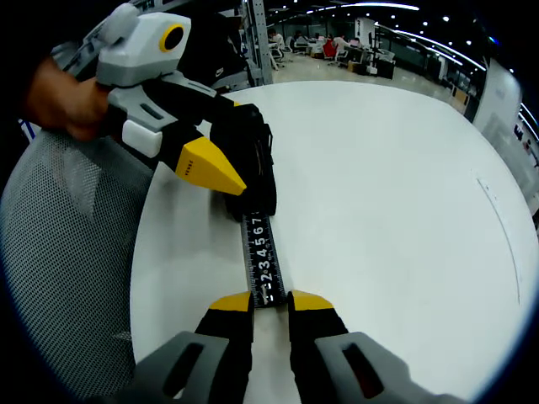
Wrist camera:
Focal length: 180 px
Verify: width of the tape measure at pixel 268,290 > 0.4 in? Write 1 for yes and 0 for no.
1
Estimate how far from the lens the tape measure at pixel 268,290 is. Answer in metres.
I'd say 0.114 m.
